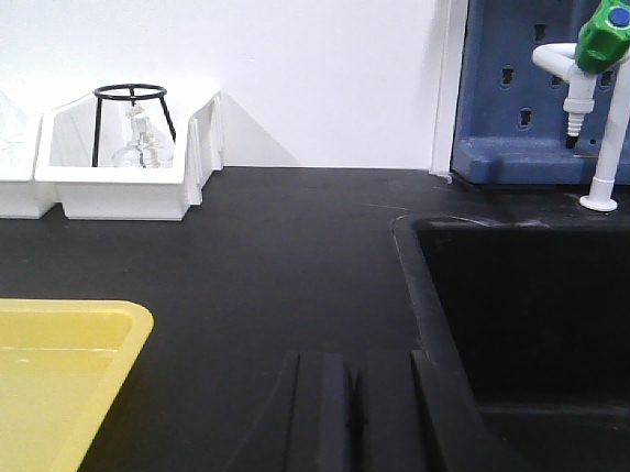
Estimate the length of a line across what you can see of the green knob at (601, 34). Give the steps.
Actual size ~ 3.9 cm
Edges: (584, 25), (628, 49)
Size in pixels = sqrt((628 - 584)**2 + (49 - 25)**2) = 50 px
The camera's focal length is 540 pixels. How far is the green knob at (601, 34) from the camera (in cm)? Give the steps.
Distance from the camera = focal length * actual size / size in pixels = 540 * 3.9 / 50 = 42.1 cm
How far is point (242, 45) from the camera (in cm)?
73.8
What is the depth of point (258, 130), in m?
0.79
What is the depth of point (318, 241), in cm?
58.6
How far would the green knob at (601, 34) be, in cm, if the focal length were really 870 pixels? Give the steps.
Distance from the camera = focal length * actual size / size in pixels = 870 * 3.9 / 50 = 67.9 cm
